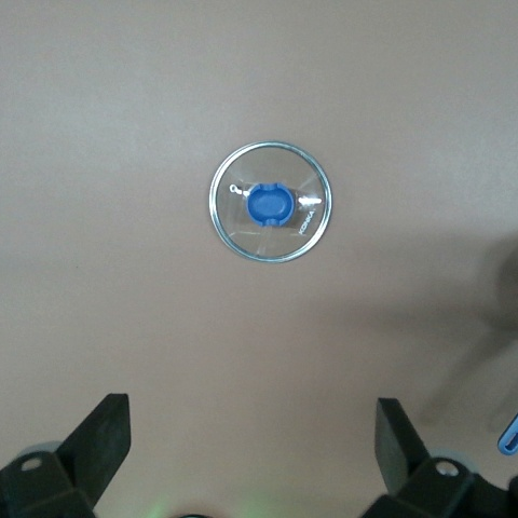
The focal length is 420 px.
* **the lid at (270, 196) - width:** 6.8 inches
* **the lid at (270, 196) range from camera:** 21.3 inches
